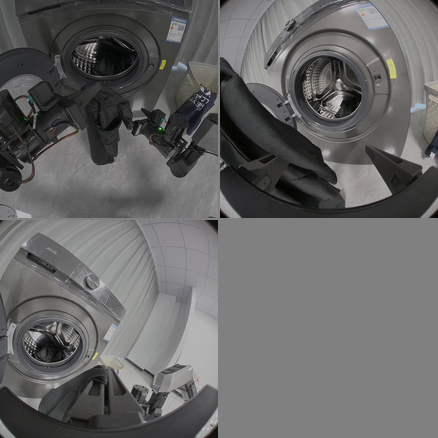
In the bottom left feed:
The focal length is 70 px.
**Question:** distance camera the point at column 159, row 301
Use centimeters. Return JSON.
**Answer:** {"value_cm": 237.8}

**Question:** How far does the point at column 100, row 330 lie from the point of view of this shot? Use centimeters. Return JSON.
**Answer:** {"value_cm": 38.7}

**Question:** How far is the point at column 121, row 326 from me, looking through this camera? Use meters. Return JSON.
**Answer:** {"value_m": 1.476}

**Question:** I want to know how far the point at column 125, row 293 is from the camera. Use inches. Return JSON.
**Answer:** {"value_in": 46.3}

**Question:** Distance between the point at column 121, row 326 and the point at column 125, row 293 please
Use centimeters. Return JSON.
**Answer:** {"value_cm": 63.7}

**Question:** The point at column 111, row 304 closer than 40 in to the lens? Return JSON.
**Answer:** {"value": true}

